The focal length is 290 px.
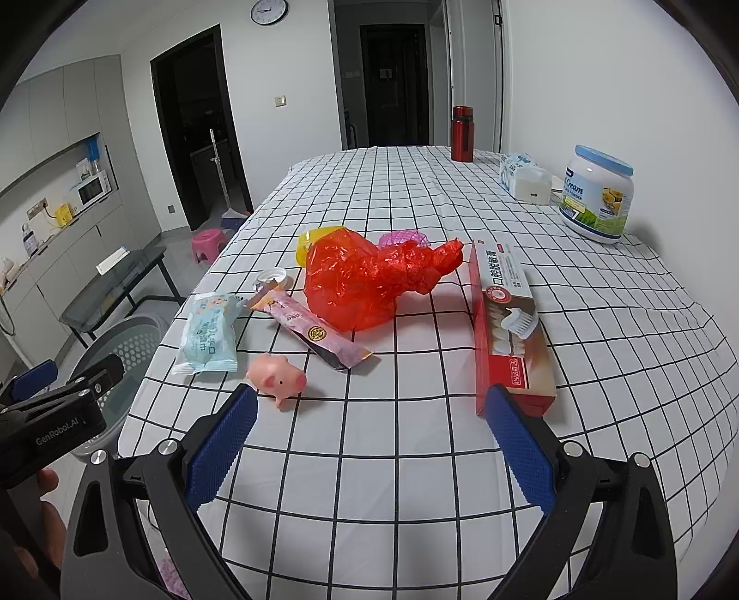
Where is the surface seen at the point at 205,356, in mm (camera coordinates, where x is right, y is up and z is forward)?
(-155, -38, 233)

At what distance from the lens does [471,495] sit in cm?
15.2

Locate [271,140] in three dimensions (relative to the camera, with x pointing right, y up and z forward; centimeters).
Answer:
(-83.3, 146.9, 194.8)

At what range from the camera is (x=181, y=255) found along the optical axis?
2114 mm

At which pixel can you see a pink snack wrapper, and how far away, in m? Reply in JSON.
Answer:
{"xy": [318, 335], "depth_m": 0.236}

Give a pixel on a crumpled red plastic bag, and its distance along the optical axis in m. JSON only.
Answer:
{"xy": [370, 282], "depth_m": 0.247}

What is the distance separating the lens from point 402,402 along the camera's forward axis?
0.690 ft

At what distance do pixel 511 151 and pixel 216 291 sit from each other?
1.32 metres

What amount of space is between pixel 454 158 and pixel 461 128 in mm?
107

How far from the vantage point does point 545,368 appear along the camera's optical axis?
17.9 centimetres

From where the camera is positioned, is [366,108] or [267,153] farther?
[366,108]

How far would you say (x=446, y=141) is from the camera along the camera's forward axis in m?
2.75

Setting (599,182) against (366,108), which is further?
(366,108)

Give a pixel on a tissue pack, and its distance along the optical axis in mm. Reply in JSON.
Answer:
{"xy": [527, 177], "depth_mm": 473}

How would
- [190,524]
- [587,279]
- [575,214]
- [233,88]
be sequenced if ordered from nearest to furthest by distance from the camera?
[190,524]
[587,279]
[575,214]
[233,88]

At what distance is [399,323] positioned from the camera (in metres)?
0.27

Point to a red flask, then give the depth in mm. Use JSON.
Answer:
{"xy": [463, 135], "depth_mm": 711}

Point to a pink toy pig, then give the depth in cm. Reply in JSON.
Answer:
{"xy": [277, 376], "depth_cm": 19.9}

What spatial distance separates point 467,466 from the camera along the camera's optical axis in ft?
0.55

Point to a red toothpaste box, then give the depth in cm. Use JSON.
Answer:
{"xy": [508, 327], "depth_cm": 20.9}

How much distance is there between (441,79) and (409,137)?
0.97 meters

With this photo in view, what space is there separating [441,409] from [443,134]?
345.5 cm

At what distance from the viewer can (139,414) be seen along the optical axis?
20.0cm
